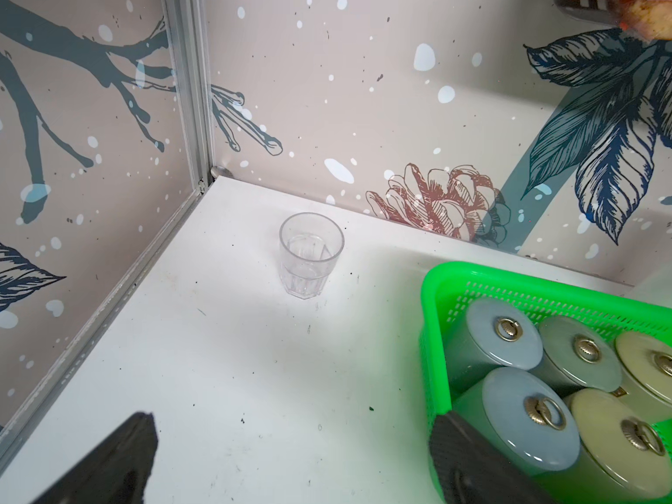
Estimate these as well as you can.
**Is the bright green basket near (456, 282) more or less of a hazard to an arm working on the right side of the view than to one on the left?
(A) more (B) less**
A

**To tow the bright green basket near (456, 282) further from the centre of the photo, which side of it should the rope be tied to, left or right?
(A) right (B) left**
A

